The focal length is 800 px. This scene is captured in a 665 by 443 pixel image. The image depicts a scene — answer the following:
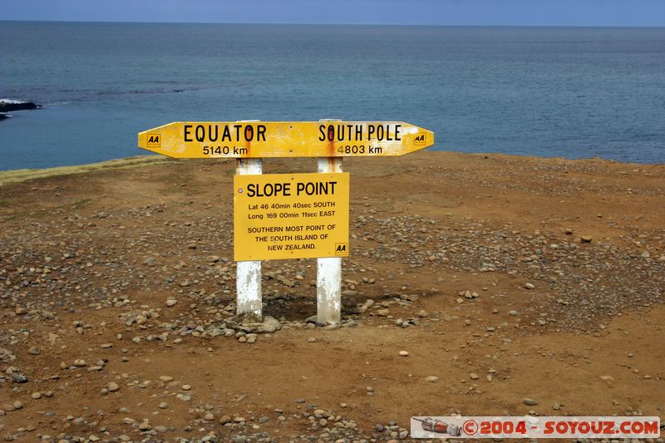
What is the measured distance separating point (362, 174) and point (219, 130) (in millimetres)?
8062

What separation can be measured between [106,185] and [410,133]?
26.9 ft

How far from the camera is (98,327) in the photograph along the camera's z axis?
28.6 ft

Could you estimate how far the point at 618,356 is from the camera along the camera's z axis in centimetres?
816

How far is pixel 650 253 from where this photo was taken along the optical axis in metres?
11.5

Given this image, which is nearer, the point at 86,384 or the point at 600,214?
the point at 86,384

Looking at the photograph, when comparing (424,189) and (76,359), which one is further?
(424,189)

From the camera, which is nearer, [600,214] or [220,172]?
[600,214]

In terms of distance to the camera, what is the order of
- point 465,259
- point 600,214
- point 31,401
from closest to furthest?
point 31,401 < point 465,259 < point 600,214

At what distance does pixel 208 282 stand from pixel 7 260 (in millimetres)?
2739

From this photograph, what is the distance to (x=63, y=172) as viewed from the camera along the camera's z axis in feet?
55.8

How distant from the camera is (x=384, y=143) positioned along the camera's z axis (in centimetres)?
881

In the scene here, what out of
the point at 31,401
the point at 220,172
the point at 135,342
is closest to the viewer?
the point at 31,401

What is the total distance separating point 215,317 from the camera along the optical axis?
9.03 meters

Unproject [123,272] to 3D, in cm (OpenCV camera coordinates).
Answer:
(-269, 65, 1034)

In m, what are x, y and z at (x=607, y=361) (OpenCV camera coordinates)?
(2.75, 1.40, 8.05)

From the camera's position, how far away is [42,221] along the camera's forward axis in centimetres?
1265

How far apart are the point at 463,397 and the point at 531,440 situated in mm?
799

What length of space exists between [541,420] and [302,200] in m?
3.46

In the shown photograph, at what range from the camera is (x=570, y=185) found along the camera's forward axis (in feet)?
51.1

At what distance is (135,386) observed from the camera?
24.0 feet

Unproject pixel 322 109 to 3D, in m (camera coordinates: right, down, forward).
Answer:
(-0.65, -7.64, 54.78)

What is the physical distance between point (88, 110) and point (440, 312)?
47.8 metres
